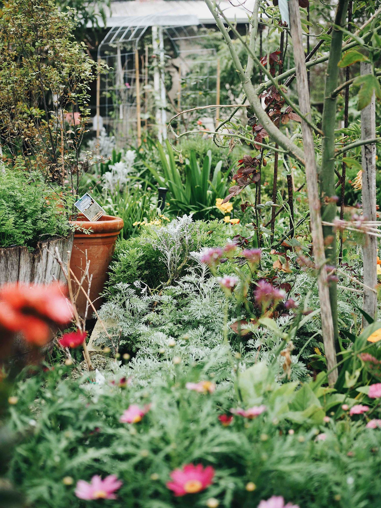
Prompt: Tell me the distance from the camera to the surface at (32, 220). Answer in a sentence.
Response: The distance between the lens and the surface at (32, 220) is 6.2 feet.

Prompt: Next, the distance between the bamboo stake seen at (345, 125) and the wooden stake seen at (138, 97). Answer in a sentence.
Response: In the real scene, the bamboo stake seen at (345, 125) and the wooden stake seen at (138, 97) are separated by 10.2 feet, point to point.

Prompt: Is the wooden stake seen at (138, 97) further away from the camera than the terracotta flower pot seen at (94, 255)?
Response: Yes

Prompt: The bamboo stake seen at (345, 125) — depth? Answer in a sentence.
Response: The depth of the bamboo stake seen at (345, 125) is 6.6 feet.

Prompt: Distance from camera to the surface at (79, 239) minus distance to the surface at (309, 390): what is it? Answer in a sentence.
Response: The depth of the surface at (79, 239) exceeds that of the surface at (309, 390) by 2.4 feet.

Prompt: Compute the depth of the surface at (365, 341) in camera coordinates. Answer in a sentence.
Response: As far as I can tell, the surface at (365, 341) is 5.1 feet from the camera.

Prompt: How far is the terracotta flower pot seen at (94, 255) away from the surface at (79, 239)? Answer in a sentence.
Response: The real-world distance between the terracotta flower pot seen at (94, 255) and the surface at (79, 239) is approximately 0.3 feet.

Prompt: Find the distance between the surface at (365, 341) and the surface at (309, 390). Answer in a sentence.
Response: The surface at (309, 390) lies at a distance from the surface at (365, 341) of about 0.8 feet.

